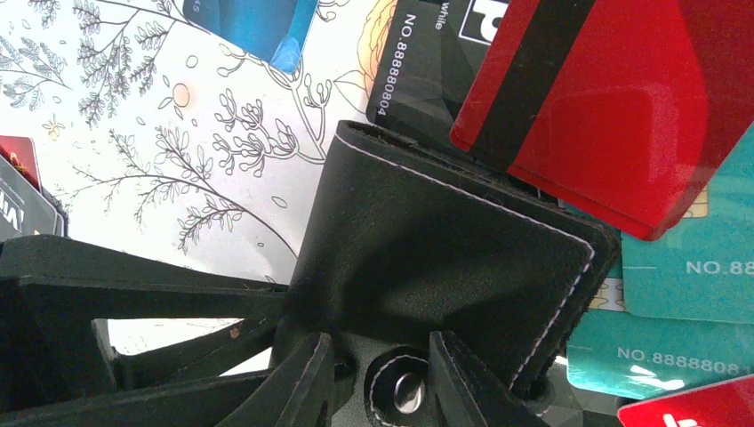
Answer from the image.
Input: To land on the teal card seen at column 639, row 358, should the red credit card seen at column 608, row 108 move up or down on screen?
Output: down
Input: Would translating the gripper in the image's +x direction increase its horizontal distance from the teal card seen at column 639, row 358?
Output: nope
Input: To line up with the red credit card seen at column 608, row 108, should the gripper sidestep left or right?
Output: right
